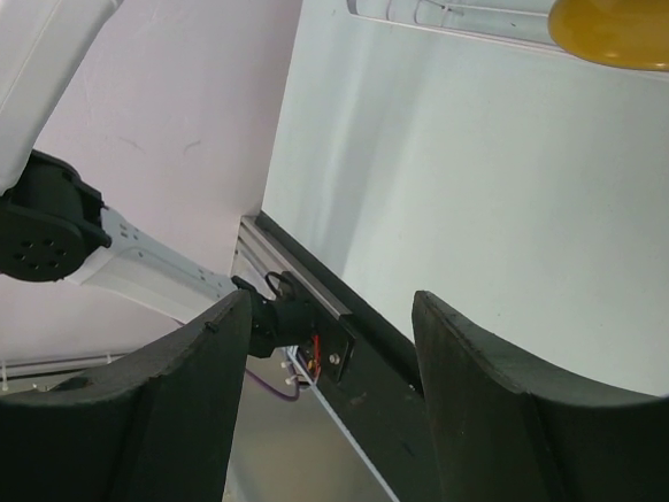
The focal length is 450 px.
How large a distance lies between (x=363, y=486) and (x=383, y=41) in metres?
0.53

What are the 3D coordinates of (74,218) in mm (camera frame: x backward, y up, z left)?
(-350, 25, 204)

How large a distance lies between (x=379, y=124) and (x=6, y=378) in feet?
2.43

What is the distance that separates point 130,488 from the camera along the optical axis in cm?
6.7

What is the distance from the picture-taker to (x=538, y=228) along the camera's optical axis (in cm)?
34.8

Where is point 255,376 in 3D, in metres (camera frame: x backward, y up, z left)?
(-0.801, -0.223, 0.140)

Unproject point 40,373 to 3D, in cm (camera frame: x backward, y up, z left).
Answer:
(-77.8, -21.4, 51.2)

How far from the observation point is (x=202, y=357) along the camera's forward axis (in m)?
0.09

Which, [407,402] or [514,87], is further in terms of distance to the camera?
[407,402]

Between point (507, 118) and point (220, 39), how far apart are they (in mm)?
526

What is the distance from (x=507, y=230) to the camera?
1.222ft

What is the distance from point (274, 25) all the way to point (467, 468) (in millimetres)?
788

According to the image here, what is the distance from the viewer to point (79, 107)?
66.0cm

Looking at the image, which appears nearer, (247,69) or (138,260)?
(138,260)

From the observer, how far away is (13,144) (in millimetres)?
294

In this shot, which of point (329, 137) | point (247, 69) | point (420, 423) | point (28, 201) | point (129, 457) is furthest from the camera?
point (247, 69)

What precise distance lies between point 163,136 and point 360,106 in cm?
36.0

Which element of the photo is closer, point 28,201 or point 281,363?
point 28,201

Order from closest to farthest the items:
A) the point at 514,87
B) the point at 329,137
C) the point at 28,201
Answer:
1. the point at 28,201
2. the point at 514,87
3. the point at 329,137

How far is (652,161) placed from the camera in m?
0.28

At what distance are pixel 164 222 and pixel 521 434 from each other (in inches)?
31.64

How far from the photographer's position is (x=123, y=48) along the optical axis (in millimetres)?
656

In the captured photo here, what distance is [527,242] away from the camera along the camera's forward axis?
14.03 inches
